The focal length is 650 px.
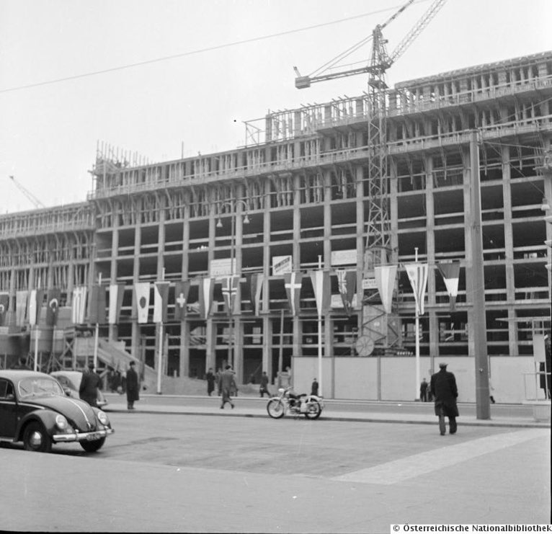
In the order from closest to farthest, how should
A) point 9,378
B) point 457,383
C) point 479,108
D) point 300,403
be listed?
point 9,378 < point 300,403 < point 457,383 < point 479,108

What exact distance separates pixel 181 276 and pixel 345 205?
66.3ft

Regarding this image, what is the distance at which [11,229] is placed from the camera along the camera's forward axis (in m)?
29.8

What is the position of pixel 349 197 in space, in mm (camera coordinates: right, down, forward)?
(7127, -6811, 63656)

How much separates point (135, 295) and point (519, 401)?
4741 centimetres

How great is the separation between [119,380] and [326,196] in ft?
91.5

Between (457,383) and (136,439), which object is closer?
(136,439)

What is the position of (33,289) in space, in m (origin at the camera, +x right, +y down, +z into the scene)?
(-11.80, 1.09, 31.80)

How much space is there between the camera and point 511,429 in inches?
719

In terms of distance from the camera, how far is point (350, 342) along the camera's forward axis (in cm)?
6088

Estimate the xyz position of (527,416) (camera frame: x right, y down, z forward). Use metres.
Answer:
(8.75, 5.18, 22.70)

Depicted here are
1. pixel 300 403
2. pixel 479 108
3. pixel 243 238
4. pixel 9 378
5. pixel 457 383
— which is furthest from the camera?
pixel 243 238

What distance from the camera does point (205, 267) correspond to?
236ft

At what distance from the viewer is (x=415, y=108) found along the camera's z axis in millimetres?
58469

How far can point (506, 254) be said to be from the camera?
49031mm

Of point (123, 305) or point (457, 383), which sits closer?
point (457, 383)

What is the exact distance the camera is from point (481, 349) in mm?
20672

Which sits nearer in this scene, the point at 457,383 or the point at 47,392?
the point at 47,392

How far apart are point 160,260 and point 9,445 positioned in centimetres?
5820

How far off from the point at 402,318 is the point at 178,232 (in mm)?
29038

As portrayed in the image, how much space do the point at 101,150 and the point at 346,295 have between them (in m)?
32.7

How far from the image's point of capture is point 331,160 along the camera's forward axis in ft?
205

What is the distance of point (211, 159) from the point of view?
72.4 meters
